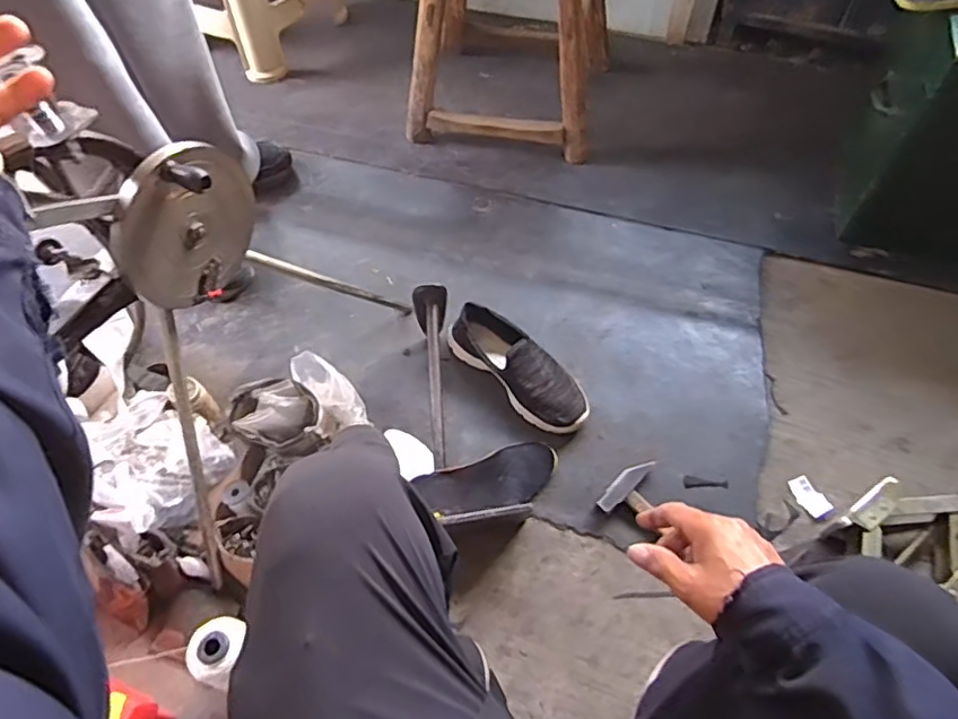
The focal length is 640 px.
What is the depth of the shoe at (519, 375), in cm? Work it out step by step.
Edge pixels: (459, 314), (580, 427)
True span across the line of sight ≈ 27.0 cm
Apparent span = √((580 - 459)² + (427 - 314)²) = 166 px
Depth = focal length · true span / apparent span = 640 · 27.0 / 166 = 104.1 cm
